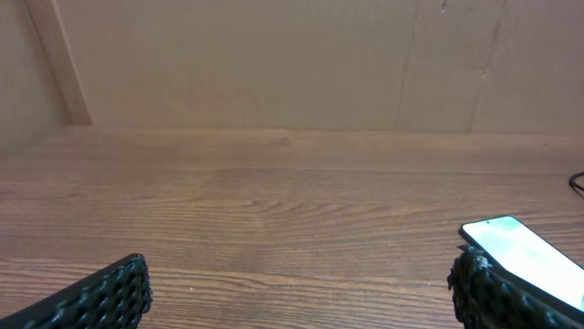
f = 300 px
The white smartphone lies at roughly 314 mm from the camera.
